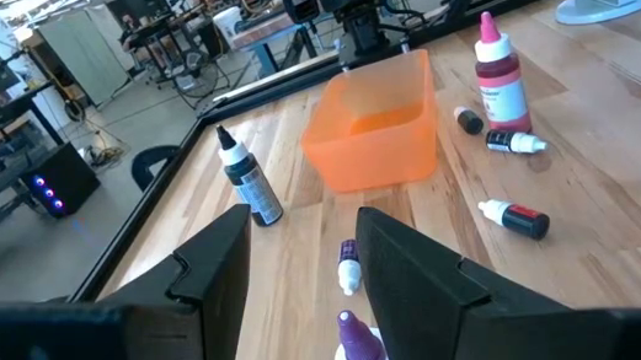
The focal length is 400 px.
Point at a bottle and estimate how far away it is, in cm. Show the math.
Location: (242, 170)
Edges: (231, 182), (259, 166)
Size in pixels = √((259 − 231)² + (182 − 166)²) = 32 px
Actual size ≈ 3.3 cm
Distance = focal length × actual size / size in pixels = 400 × 3.3 / 32 = 41.2 cm
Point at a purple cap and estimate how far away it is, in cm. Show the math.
Location: (366, 355)
Edges: (344, 348), (372, 334)
Size in pixels = √((372 − 344)² + (348 − 334)²) = 31 px
Actual size ≈ 1.1 cm
Distance = focal length × actual size / size in pixels = 400 × 1.1 / 31 = 14.2 cm
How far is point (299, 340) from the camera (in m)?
0.294
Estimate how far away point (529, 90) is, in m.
0.427
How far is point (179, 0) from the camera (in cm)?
493.4
